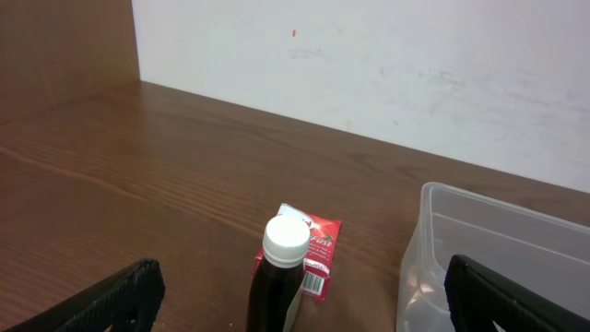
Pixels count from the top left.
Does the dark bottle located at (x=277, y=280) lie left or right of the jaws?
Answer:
left
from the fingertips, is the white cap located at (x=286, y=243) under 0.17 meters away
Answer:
yes
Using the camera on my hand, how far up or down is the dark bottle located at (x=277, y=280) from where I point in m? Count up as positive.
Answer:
-0.079
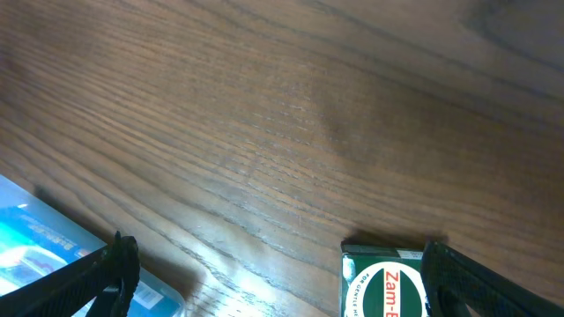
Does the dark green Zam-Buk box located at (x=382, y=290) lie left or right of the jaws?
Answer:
right
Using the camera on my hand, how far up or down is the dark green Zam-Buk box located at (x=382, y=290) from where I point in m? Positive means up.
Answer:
-0.081
